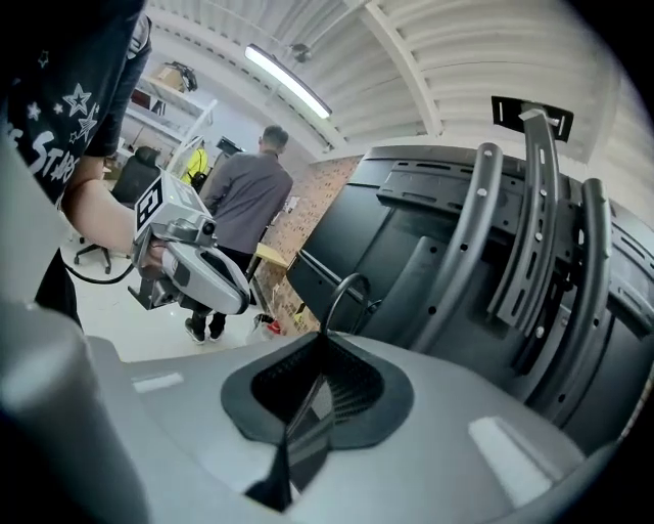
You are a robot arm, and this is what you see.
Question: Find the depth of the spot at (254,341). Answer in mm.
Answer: 947 mm.

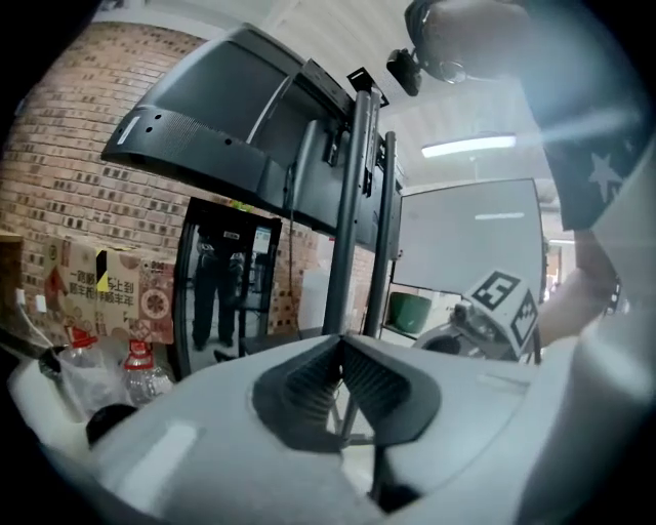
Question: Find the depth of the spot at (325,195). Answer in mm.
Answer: 391 mm.

